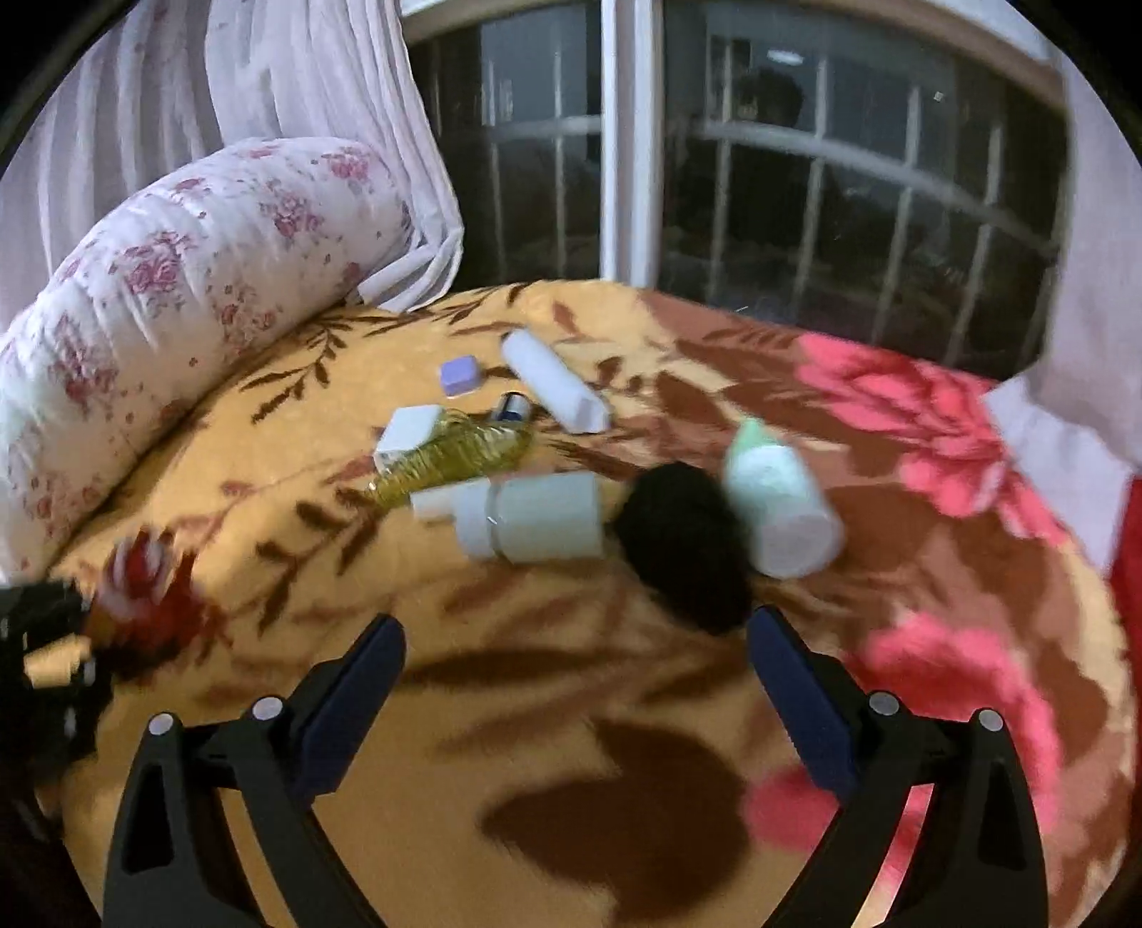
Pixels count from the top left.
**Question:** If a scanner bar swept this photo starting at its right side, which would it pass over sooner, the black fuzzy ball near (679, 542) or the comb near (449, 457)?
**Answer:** The black fuzzy ball

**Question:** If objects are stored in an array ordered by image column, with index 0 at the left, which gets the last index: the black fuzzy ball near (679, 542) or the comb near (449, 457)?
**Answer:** The black fuzzy ball

